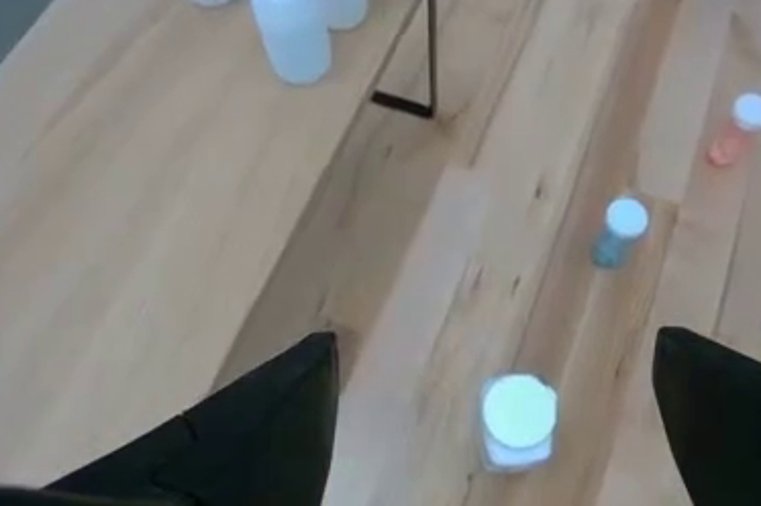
With col = int(2 * x / width), which index would the round white cap near (521, 398) get, column 1 or column 0? Column 1
Moving the round white cap near (521, 398) which way, right or left, would make it more off-centre in the picture? Right
